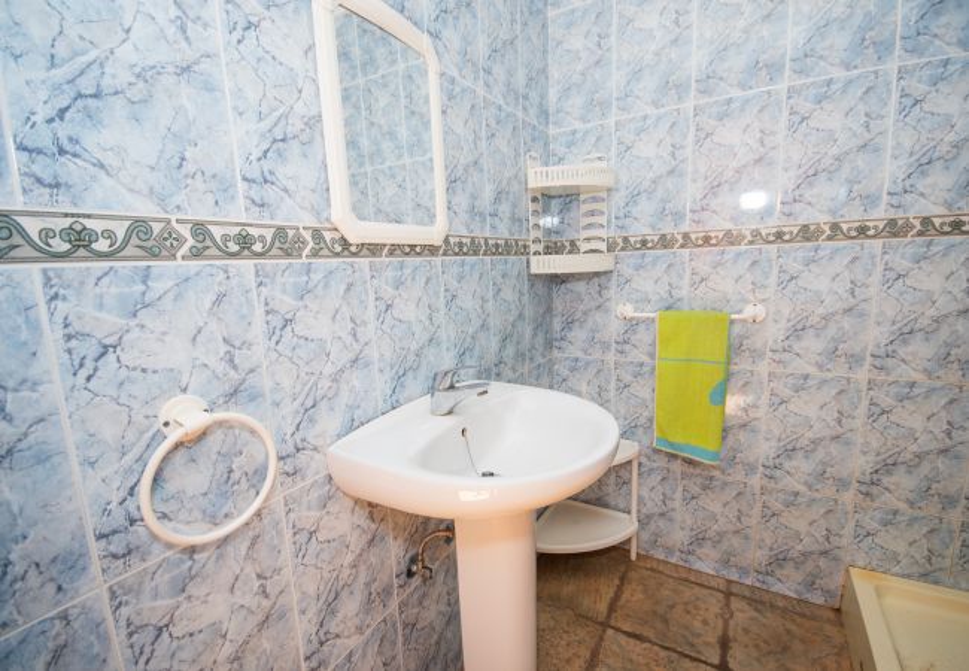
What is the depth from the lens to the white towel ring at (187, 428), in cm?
65.9
